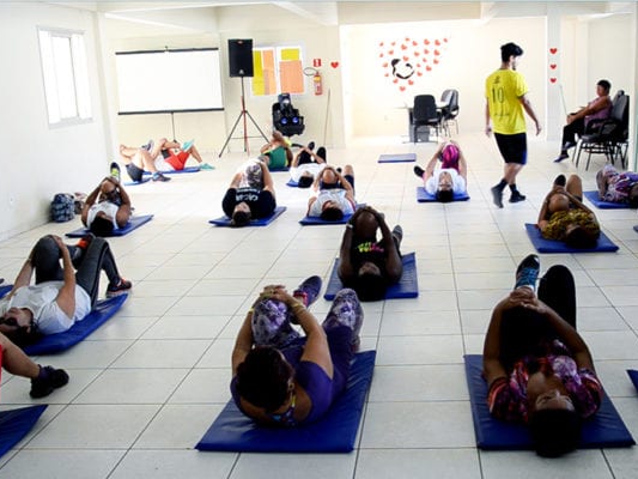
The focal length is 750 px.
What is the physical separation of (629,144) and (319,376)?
24.2 feet

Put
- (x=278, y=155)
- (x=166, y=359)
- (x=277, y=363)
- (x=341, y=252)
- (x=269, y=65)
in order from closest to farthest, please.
1. (x=277, y=363)
2. (x=166, y=359)
3. (x=341, y=252)
4. (x=278, y=155)
5. (x=269, y=65)

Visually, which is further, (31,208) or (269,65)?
(269,65)

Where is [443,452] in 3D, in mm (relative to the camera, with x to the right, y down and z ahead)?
(471, 803, 2808)

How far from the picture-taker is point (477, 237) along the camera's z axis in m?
6.24

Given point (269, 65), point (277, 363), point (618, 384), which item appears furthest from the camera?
point (269, 65)

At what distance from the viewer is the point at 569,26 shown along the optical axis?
15.7m

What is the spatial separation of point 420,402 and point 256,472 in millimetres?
828

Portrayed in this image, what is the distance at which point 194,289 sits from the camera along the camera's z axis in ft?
17.4

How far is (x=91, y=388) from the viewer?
12.1 ft

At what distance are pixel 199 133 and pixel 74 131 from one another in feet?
18.0

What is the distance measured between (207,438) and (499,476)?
3.77 ft

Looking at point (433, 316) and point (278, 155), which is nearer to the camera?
point (433, 316)

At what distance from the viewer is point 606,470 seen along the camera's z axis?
8.45ft

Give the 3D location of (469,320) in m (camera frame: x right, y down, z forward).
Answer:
(0.86, 0.46, 4.22)

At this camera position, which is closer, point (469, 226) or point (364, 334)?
point (364, 334)

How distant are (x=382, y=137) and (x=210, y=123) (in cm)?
390

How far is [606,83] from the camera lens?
1013 centimetres

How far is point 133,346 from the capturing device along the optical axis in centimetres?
422

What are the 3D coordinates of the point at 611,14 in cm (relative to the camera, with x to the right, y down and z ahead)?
(533, -410, 1343)

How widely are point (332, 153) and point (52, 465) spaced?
10.7m

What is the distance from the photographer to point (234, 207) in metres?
7.48

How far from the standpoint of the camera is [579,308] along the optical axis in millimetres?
4290
